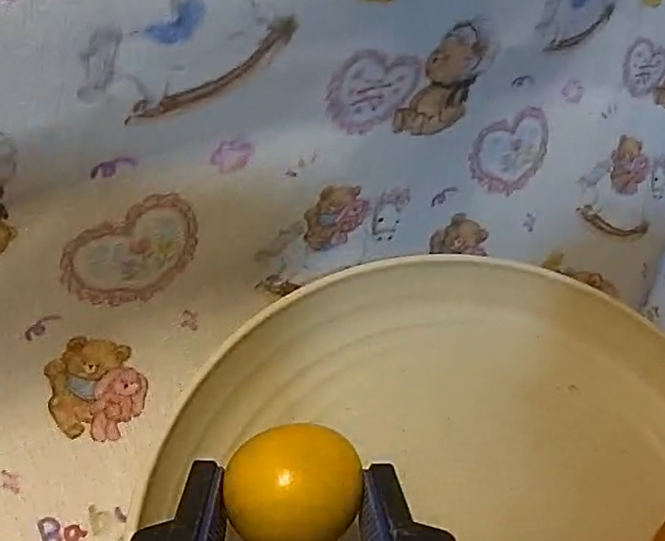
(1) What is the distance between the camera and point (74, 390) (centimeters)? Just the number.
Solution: 15.1
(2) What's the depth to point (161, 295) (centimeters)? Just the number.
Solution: 15.3
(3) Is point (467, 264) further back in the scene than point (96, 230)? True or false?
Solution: True.
